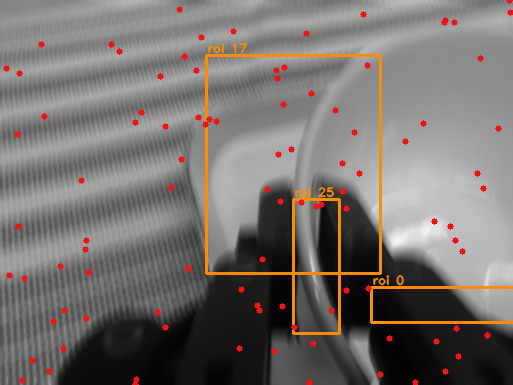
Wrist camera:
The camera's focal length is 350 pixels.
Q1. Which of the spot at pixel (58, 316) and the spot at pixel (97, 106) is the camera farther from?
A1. the spot at pixel (97, 106)

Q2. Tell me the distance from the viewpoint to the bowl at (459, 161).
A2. 5.5 inches

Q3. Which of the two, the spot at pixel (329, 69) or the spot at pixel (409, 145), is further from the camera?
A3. the spot at pixel (329, 69)

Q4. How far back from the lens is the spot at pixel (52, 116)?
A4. 6.1 inches

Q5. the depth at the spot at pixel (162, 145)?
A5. 6.0 inches

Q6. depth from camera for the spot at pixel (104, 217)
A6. 5.4 inches

